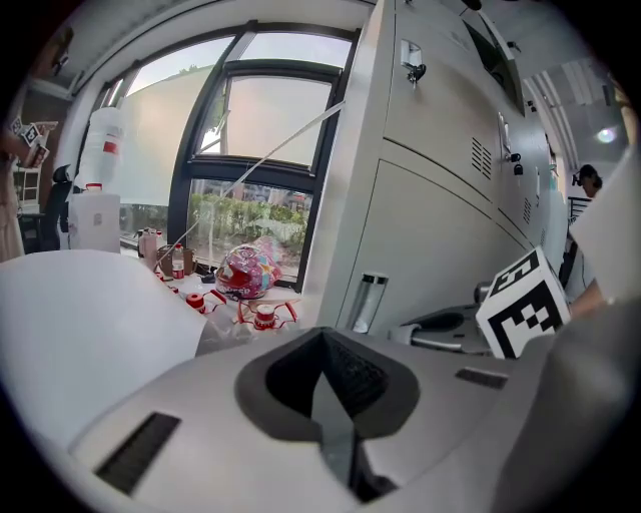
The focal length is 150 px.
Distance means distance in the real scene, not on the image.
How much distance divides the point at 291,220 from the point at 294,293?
1.508 feet

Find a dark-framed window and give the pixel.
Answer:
(251, 149)

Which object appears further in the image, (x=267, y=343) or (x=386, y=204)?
(x=386, y=204)

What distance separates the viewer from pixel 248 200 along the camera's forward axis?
2.921 ft

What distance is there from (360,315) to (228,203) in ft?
3.448

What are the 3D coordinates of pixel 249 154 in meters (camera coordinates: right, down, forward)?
(-0.457, -0.640, 0.793)

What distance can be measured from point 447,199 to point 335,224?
17.4cm

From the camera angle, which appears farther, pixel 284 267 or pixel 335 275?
pixel 284 267

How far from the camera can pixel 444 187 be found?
0.174m

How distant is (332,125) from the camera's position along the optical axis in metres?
0.707

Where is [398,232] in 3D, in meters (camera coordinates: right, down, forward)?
(0.099, -0.030, 0.184)

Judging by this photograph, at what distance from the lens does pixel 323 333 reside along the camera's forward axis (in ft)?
0.319

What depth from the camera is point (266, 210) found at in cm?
92.9

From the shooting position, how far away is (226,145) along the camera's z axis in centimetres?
76.8

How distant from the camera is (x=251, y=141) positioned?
77.7 cm

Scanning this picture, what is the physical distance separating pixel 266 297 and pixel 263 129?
1039 millimetres

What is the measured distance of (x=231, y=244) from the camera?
0.978 metres
